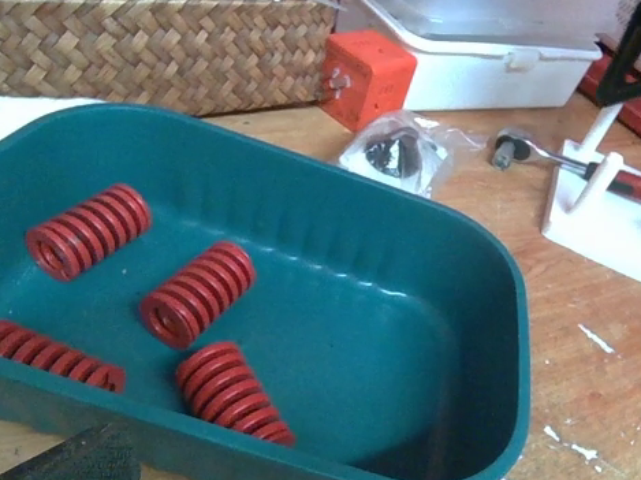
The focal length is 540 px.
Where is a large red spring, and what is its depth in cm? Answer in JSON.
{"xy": [84, 234], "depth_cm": 25.2}
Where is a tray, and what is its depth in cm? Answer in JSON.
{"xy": [382, 323], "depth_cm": 29.9}
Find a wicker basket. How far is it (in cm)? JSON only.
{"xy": [200, 56], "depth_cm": 35.1}
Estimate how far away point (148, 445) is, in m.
0.19
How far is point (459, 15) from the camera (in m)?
0.45
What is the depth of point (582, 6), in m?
0.52
